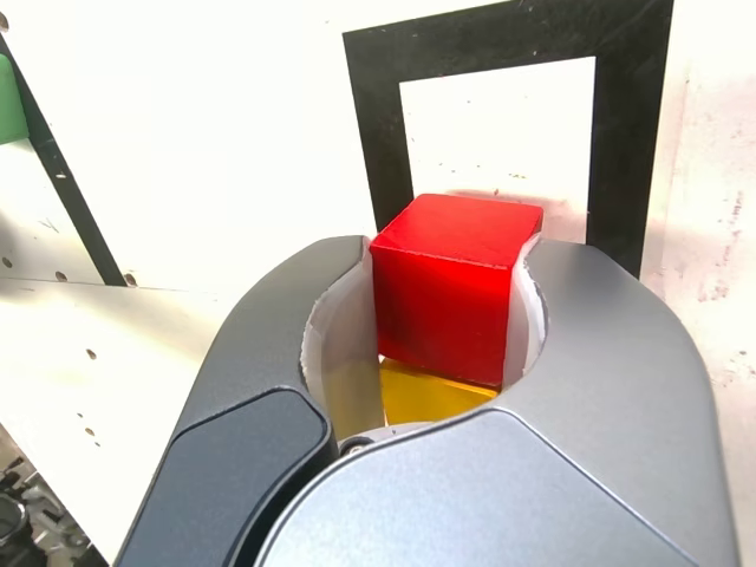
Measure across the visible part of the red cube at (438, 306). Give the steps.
True span ≈ 5.4 cm
Opposite edges: (423, 369), (465, 196)
Span in pixels = √((465 − 423)² + (369 − 196)²) = 178 px
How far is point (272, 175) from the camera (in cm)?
19.7
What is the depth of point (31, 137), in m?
0.241
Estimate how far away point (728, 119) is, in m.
0.130
